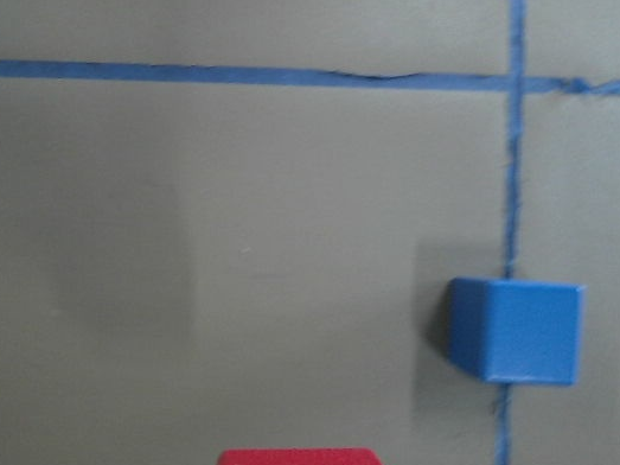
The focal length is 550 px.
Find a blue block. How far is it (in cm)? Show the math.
Pixel: (516, 329)
Edges: (451, 328), (580, 335)
Size in pixels = sqrt((580 - 451)**2 + (335 - 328)**2) = 129 px
Actual size ~ 6.5 cm
Depth = focal length * actual size / size in pixels = 550 * 6.5 / 129 = 27.7 cm
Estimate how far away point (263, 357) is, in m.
0.32
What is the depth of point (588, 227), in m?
0.33
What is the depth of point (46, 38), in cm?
31.4
